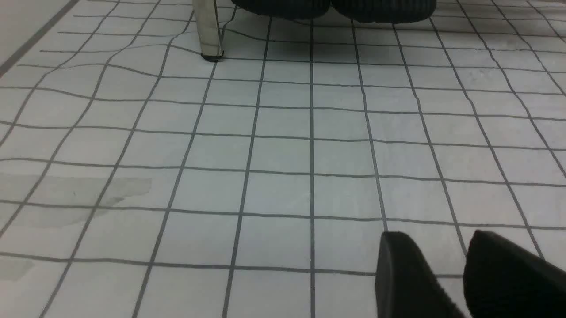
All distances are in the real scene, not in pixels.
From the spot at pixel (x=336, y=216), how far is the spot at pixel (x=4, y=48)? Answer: 40.1 cm
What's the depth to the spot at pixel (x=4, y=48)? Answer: 42.5 cm
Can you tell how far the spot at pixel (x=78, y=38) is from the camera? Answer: 44.3 cm
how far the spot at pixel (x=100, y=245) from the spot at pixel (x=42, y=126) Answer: 14.3 cm
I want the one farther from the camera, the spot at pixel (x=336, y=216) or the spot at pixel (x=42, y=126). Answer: The spot at pixel (x=42, y=126)
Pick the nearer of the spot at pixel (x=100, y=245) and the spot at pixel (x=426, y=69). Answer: The spot at pixel (x=100, y=245)
